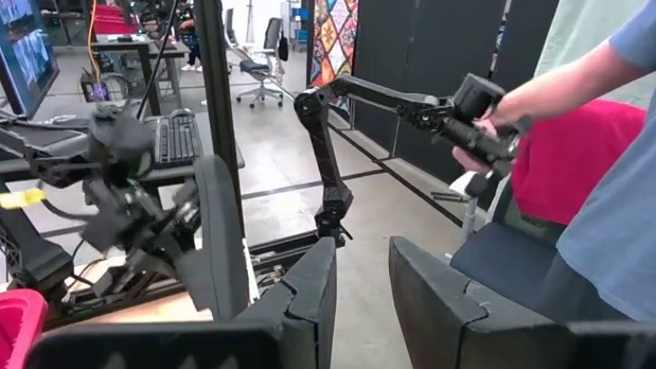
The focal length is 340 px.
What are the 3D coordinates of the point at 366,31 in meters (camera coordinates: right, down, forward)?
(0.386, -1.546, 3.470)

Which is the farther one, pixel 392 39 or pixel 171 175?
pixel 392 39

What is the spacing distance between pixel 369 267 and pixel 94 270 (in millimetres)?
1567

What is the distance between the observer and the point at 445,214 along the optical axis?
8.703 feet

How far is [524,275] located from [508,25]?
1648 mm

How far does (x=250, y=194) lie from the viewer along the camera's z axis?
2.762 m

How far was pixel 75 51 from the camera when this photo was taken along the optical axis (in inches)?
176.43

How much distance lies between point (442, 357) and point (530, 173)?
1469 mm

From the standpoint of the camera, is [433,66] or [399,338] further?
[433,66]

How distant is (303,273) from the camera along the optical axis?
0.254 ft

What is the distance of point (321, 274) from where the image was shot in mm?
77

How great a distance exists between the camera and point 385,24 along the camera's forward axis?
3.191 metres

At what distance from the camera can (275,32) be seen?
13.975 feet

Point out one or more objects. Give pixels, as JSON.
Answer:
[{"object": "blue sleeve", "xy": [640, 41]}]

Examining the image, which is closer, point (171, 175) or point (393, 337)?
point (171, 175)

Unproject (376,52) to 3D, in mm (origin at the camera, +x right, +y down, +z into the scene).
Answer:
(479, -1295, 3375)

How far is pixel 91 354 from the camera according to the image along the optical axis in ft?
0.116

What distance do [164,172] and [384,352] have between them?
1.237m
